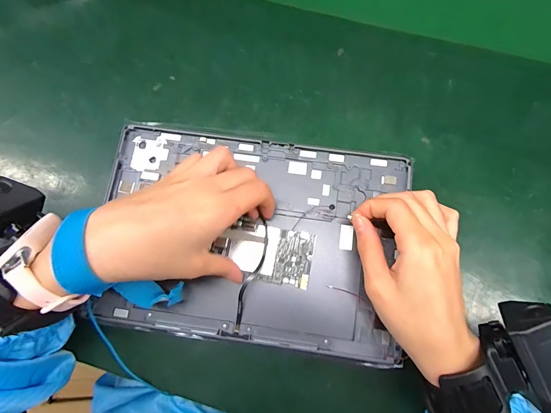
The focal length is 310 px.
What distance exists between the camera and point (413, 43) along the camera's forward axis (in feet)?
1.044

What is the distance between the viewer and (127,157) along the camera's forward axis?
0.282m

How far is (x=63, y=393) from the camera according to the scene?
65.2 centimetres

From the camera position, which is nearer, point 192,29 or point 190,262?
point 190,262

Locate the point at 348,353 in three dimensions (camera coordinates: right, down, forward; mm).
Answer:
(57, 115, 240)

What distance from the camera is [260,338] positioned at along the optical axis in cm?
24.2

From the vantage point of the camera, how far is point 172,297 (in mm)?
229

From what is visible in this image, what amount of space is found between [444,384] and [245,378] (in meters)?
0.157

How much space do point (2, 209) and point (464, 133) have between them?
0.377 meters

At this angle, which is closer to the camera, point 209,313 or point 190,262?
point 190,262

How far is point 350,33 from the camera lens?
1.088ft

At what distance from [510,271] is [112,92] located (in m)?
0.418

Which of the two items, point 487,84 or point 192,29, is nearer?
point 487,84

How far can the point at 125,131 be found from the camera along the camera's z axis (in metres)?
0.282

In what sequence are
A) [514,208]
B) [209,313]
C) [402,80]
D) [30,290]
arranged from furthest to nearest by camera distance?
1. [402,80]
2. [514,208]
3. [209,313]
4. [30,290]

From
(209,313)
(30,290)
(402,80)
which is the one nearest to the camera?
(30,290)

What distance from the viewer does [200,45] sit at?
337 mm

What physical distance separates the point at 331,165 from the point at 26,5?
37.8cm

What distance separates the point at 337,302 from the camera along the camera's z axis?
0.251 meters

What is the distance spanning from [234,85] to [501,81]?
26.6 cm

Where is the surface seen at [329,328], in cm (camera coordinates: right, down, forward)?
(4.3, 9.7, 24.7)

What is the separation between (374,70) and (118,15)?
28.3cm

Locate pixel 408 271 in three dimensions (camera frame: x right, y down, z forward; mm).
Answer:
(85, 42, 195)
